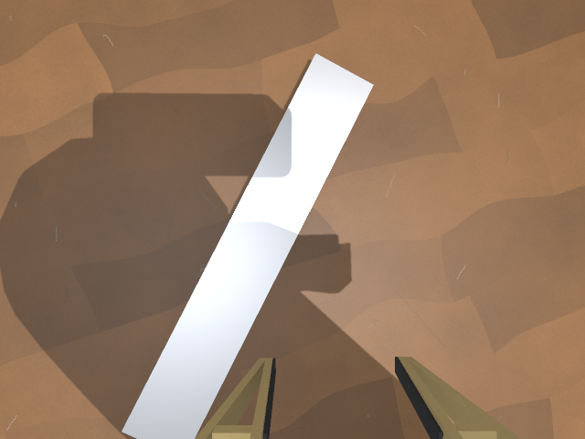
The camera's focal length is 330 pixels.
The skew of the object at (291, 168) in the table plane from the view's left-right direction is 63°.
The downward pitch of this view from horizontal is 86°.
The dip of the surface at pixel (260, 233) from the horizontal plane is 0°.
